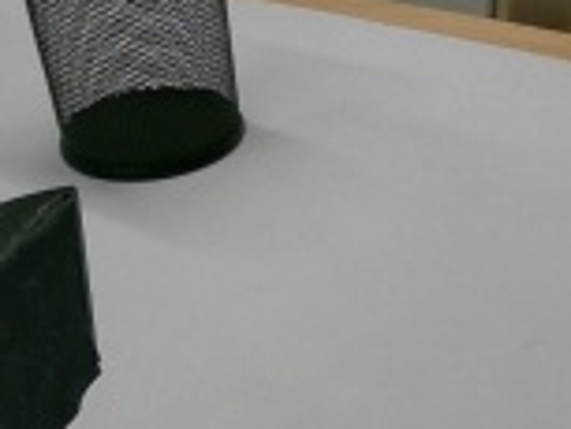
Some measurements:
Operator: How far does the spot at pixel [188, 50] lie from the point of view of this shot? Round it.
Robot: Roughly 33 centimetres.
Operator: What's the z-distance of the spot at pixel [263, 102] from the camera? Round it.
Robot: Roughly 41 centimetres.
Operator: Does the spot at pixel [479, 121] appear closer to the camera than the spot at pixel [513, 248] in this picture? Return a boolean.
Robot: False
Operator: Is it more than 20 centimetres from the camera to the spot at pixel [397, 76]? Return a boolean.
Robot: True
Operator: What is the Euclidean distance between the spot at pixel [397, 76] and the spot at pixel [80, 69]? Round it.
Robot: Roughly 17 centimetres.
